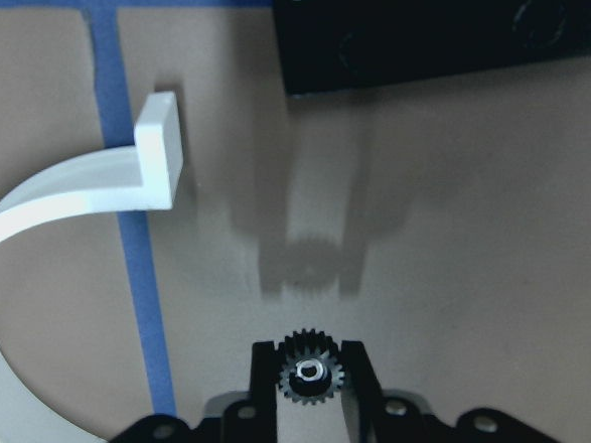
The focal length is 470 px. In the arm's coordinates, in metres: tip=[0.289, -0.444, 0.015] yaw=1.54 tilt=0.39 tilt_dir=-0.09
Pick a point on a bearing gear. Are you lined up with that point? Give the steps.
Bearing gear: pixel (307, 375)
Spot straight below the gripper: (307, 370)
Offset right in the image ≈ 0.000 m
Offset up in the image ≈ 0.003 m
Image right, in the arm's axes = (cos(yaw), sin(yaw)) = (cos(1.54), sin(1.54)) = (0.031, 1.000)
Image up, in the arm's axes = (-sin(yaw), cos(yaw)) = (-1.000, 0.031)
Move = offset right × image right + offset up × image up = 0.000 × (0.031, 1.000) + 0.003 × (-1.000, 0.031) = (-0.003, 0.000) m
Goal = tip + move = (0.289, -0.444) + (-0.003, 0.000) = (0.286, -0.444) m
Length of the move = √((-0.003)² + 0.000²) = 0.003 m
Lined up (within 0.02 m)? 0.003 < 0.02, so yes
